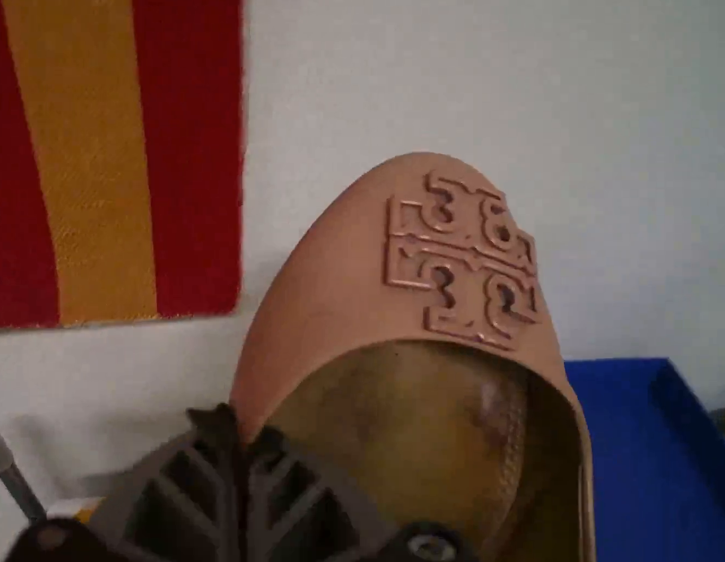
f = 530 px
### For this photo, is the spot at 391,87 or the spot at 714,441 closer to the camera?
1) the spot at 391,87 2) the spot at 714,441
1) the spot at 391,87

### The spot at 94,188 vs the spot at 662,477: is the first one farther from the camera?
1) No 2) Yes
1) No

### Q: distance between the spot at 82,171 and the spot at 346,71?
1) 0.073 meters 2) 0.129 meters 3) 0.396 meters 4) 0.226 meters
2) 0.129 meters

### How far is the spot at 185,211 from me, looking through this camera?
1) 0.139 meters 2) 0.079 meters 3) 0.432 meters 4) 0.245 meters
4) 0.245 meters

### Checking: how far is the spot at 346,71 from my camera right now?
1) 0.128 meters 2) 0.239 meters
2) 0.239 meters

